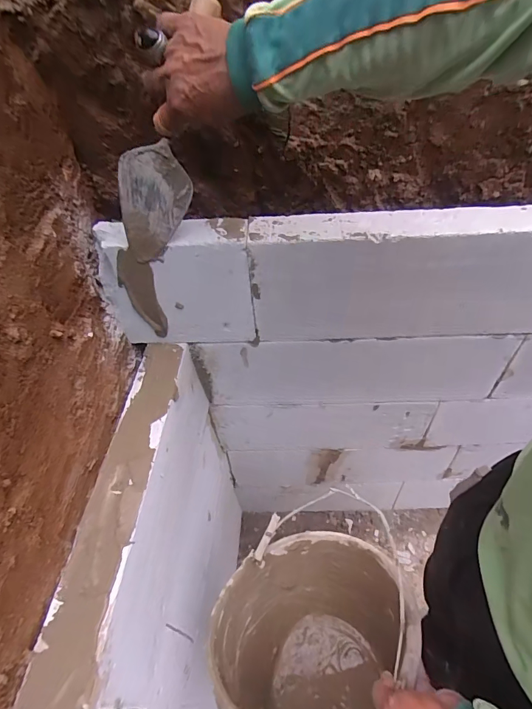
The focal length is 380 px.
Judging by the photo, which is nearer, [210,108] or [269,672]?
[210,108]

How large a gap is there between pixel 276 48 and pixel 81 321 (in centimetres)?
42.4

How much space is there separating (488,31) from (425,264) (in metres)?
0.31

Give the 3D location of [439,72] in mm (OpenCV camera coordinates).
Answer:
(144, -232, 327)

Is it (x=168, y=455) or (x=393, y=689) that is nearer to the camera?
(x=393, y=689)

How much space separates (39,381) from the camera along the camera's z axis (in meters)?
0.47

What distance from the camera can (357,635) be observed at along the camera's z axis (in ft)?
2.07

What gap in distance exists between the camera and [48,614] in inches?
16.53

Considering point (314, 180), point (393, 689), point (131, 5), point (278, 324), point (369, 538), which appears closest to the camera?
point (393, 689)

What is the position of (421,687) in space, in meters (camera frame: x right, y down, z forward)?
(0.178, 0.382, 0.408)

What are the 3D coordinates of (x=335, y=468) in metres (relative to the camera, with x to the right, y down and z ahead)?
(0.193, 0.319, 1.037)

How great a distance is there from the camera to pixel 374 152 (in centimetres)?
56.5

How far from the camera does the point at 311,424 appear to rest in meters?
0.89

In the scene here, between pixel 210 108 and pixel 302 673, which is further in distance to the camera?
pixel 302 673

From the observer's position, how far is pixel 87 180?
0.62 meters

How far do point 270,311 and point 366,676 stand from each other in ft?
2.02

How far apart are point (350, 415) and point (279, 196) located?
19.08 inches

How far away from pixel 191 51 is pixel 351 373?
543 mm

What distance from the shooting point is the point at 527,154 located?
0.55 meters

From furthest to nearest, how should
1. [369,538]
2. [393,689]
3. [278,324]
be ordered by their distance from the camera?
[369,538]
[278,324]
[393,689]

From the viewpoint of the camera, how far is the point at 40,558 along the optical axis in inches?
16.96

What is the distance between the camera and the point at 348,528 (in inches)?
47.08

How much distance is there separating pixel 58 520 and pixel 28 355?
206mm
